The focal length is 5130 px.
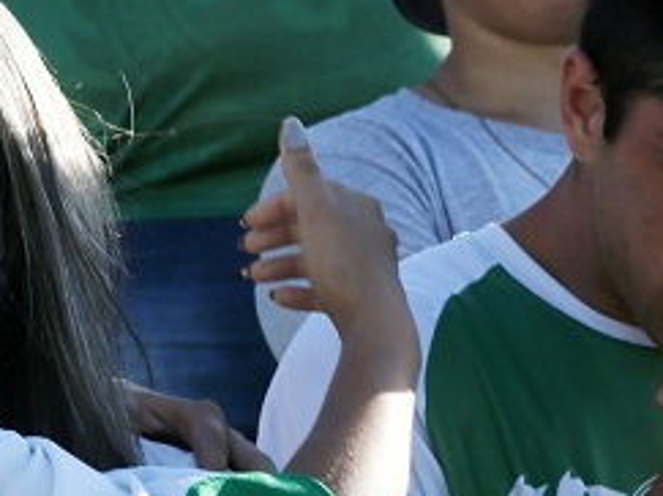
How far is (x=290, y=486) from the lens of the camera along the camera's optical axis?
4.69 metres

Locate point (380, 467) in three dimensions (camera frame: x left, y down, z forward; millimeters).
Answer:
(-47, 209, 4890)

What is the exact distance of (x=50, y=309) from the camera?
17.8 feet

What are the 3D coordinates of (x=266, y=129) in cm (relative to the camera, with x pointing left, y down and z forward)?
(10, -18, 771)

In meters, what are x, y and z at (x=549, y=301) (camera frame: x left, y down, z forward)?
(-0.23, 0.06, 5.47)

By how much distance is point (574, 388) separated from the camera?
5.36 metres

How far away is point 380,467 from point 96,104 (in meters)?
2.95

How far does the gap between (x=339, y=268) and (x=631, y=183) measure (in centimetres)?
41

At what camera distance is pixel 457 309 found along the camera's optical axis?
213 inches

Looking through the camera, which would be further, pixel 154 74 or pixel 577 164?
pixel 154 74

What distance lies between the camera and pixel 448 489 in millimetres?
5197

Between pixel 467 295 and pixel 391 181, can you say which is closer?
pixel 467 295

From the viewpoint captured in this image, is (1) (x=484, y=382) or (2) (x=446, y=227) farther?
(2) (x=446, y=227)

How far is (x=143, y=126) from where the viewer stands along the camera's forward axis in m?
7.73

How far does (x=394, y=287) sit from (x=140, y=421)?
0.54 meters

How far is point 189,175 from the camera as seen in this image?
773cm

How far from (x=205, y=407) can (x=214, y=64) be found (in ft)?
6.84

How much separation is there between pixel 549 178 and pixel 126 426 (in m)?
1.71

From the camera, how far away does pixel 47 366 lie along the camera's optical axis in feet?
17.8

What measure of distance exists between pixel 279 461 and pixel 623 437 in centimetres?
47

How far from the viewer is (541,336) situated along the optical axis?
5.41m
